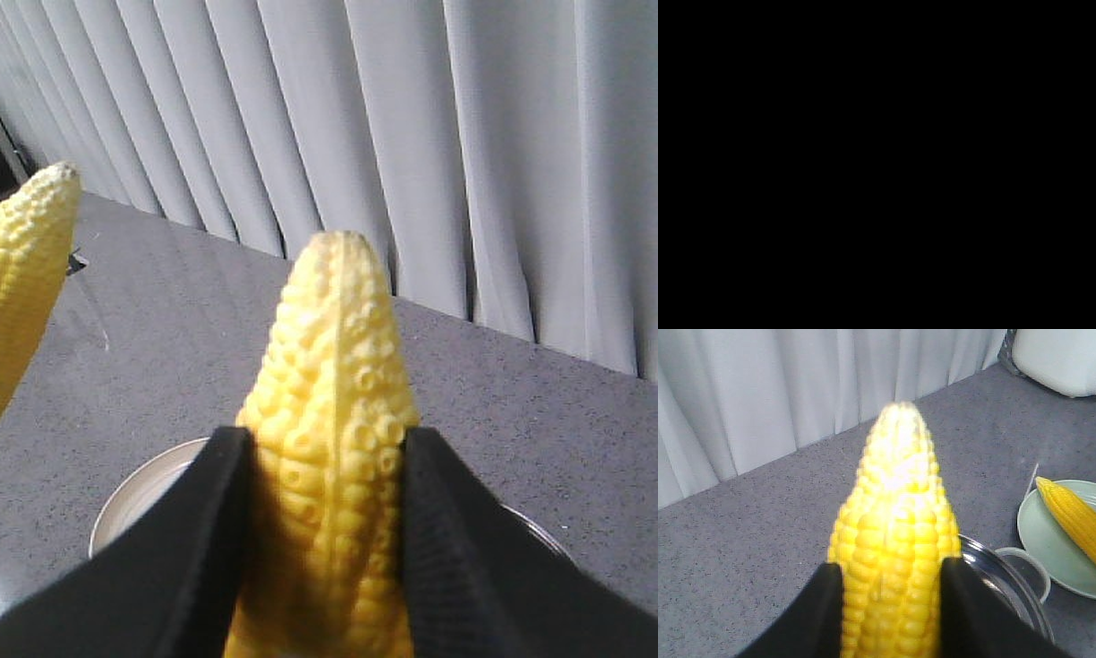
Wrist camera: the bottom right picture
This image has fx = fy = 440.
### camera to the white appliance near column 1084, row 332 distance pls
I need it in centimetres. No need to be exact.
72 cm

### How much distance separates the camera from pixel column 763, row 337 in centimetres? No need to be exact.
57 cm

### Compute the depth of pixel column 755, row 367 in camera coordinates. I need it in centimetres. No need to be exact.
59 cm

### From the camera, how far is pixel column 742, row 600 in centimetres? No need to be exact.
56 cm

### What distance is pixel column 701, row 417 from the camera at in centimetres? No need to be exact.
62 cm

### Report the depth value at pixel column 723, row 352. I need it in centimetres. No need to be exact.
56 cm

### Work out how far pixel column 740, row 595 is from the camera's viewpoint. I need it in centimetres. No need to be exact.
57 cm

